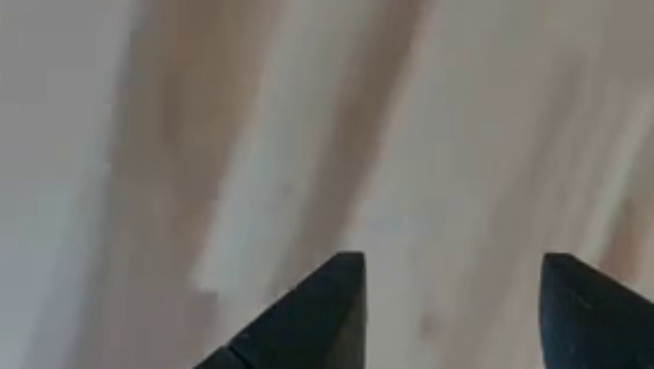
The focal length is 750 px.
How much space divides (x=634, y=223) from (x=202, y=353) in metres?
0.157

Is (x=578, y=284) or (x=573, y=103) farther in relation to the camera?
(x=573, y=103)

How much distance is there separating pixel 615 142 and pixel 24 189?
197 millimetres

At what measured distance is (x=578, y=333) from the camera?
0.087m

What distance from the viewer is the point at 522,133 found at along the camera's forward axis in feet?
0.827

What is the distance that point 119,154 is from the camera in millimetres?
248

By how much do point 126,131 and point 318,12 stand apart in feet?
0.238

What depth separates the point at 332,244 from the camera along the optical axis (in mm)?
256

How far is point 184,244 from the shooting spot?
254 millimetres

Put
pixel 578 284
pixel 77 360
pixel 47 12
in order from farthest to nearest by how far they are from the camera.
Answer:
pixel 77 360, pixel 47 12, pixel 578 284

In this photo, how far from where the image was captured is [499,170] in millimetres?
254

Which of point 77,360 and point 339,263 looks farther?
point 77,360

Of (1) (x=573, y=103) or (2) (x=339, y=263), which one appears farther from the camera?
(1) (x=573, y=103)

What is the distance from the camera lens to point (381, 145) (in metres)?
0.251

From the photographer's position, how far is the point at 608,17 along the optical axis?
246 mm

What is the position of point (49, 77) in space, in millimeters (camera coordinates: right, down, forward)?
(-86, -34, 243)

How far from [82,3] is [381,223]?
4.67 inches

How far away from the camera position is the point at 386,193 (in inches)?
9.99

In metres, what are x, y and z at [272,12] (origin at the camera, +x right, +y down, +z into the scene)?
(-0.017, -0.055, 0.242)

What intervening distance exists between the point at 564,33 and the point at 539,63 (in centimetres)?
1.3

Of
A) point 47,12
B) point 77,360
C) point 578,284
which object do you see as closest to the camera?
point 578,284

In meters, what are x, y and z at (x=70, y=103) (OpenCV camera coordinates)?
(-0.080, -0.026, 0.244)

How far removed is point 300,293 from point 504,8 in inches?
7.11
